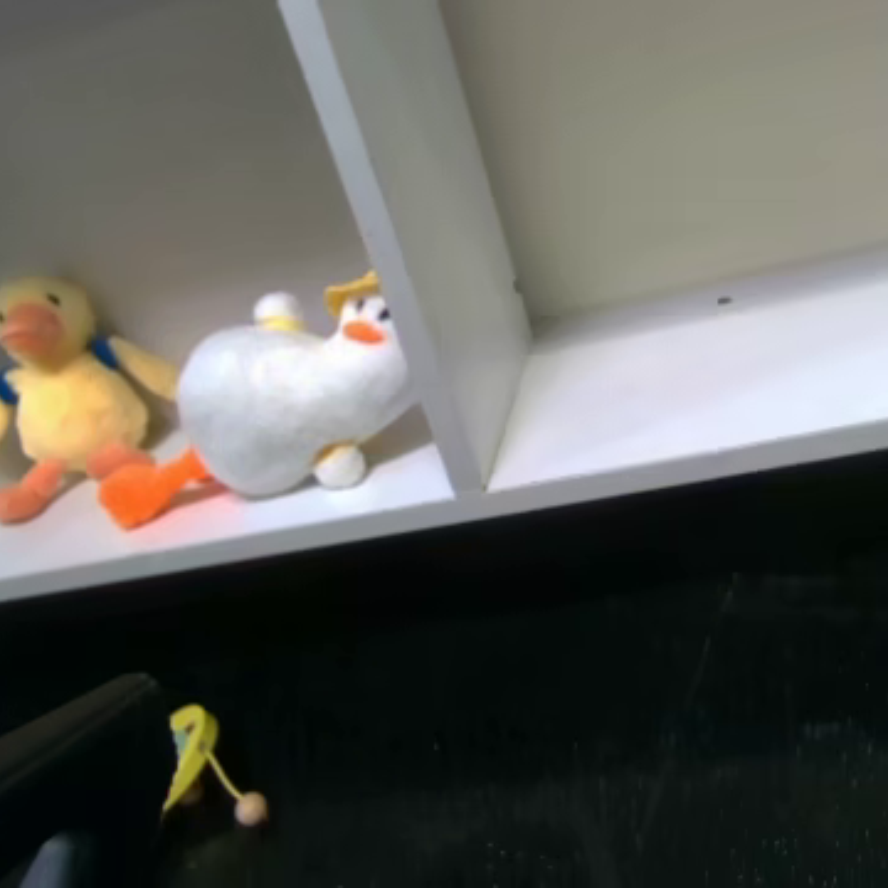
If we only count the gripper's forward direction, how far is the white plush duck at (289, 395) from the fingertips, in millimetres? Approximately 235 millimetres
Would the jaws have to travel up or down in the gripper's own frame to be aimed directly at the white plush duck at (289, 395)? Down
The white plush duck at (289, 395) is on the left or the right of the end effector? Left
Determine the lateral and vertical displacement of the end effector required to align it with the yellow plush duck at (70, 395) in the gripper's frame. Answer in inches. Left by 10.5 inches, down by 4.1 inches
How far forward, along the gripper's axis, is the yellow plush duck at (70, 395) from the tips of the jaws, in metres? Approximately 0.316 metres
